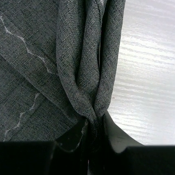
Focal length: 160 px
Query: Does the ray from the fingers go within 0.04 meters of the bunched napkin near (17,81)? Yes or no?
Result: no
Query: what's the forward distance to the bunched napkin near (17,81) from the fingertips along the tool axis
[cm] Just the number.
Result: 1.8
